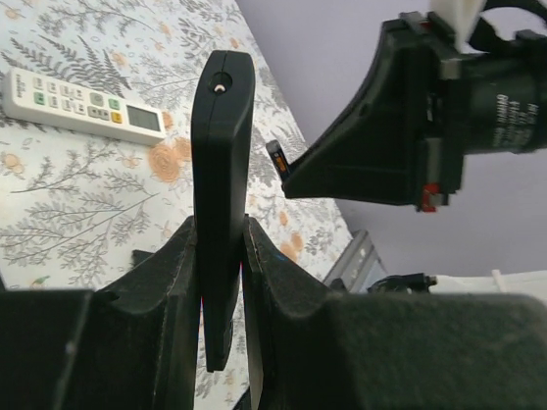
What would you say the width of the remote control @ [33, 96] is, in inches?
Roughly 1.5 inches
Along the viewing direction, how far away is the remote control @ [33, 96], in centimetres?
Roughly 29.0 centimetres
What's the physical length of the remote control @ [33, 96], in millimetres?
Roughly 148 millimetres
